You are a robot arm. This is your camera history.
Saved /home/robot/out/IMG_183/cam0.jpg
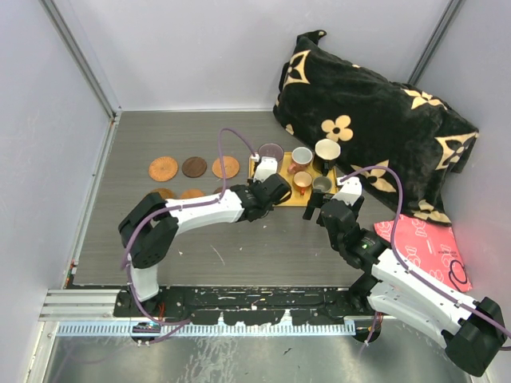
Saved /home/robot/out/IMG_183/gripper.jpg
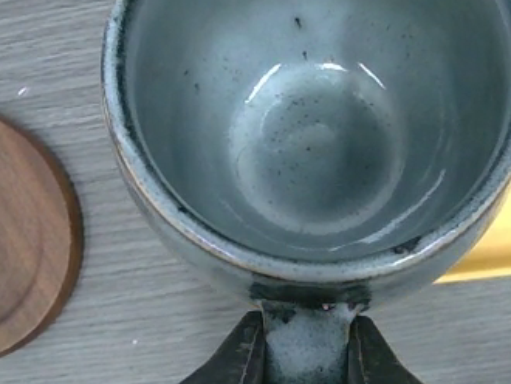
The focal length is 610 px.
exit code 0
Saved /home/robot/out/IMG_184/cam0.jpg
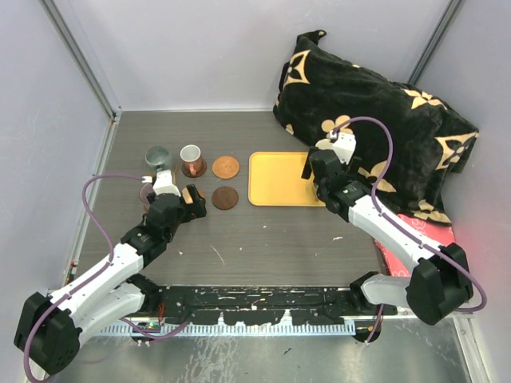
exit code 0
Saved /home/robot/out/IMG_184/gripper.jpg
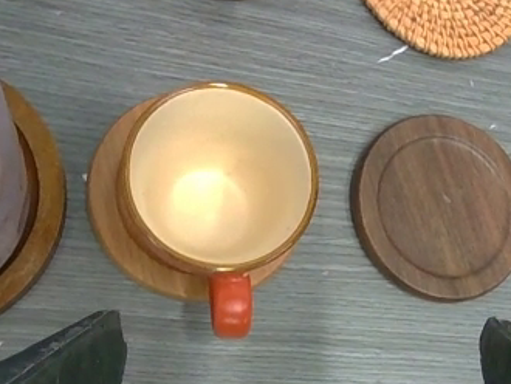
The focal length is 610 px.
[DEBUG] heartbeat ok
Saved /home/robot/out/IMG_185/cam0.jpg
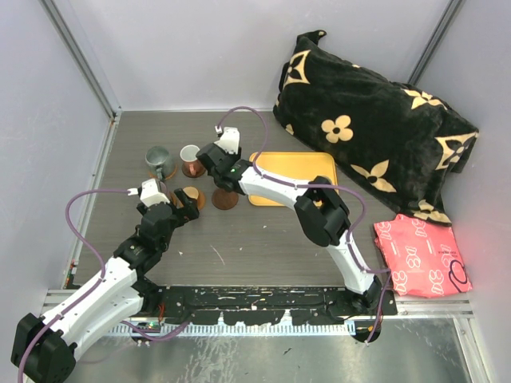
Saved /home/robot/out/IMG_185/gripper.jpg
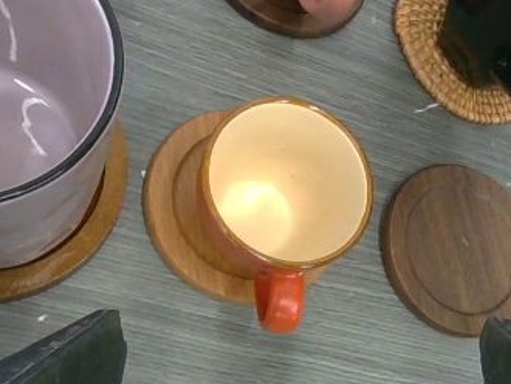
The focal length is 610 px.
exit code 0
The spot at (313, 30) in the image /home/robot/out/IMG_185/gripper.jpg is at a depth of 31 cm.
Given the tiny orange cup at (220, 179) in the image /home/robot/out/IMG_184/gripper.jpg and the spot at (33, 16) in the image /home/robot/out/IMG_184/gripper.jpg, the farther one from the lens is the spot at (33, 16) in the image /home/robot/out/IMG_184/gripper.jpg.
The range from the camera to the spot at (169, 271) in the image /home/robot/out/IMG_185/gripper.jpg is 26 cm.
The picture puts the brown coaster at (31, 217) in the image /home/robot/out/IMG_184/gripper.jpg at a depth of 24 cm.
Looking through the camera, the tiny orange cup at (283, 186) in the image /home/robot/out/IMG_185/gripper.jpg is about 22 cm away.
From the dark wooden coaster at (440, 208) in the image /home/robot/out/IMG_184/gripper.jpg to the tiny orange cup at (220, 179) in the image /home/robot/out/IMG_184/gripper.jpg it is 12 cm.
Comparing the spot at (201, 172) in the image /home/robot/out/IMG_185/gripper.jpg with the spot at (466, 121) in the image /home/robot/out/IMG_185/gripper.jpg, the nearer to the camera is the spot at (201, 172) in the image /home/robot/out/IMG_185/gripper.jpg.
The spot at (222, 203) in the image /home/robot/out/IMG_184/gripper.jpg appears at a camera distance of 20 cm.
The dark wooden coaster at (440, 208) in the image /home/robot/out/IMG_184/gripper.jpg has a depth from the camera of 28 cm.
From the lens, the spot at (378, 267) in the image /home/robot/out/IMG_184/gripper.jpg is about 27 cm away.
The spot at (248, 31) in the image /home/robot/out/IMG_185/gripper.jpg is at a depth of 31 cm.
